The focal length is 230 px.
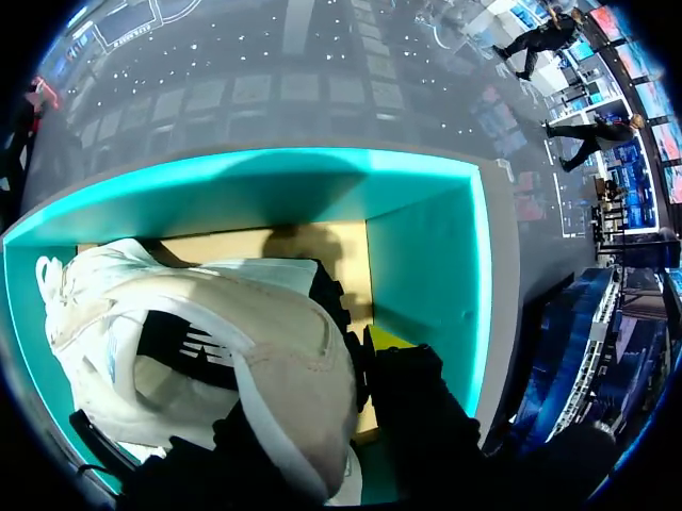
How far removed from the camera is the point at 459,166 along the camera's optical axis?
0.083 meters

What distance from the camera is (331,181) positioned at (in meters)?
0.081

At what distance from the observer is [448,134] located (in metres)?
0.261

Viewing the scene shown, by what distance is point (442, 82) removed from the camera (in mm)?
268

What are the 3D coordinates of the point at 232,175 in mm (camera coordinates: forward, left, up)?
(61, 35, 22)

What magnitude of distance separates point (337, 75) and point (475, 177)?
9.16 inches

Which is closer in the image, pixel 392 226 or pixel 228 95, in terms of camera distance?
pixel 392 226

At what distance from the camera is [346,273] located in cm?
20.9

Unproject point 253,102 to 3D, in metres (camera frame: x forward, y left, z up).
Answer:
(0.193, 0.100, 0.153)

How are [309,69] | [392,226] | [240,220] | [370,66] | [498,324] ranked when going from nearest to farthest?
[240,220]
[392,226]
[309,69]
[370,66]
[498,324]

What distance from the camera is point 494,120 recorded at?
0.986ft

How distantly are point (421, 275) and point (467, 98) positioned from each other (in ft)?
1.130

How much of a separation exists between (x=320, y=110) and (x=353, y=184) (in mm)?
177

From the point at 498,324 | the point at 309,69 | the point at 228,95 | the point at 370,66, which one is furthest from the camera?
the point at 498,324

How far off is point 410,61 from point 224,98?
0.896ft

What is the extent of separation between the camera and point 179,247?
0.165 meters

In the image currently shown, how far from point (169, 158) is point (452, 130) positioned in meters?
0.352

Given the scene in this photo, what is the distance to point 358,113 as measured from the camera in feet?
0.738

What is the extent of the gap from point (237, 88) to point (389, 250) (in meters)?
0.238

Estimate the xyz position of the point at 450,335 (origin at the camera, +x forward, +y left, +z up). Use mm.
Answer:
(105, -56, -49)

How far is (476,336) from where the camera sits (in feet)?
0.285

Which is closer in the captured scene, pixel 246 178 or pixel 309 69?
pixel 246 178

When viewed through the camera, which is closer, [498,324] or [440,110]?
[440,110]
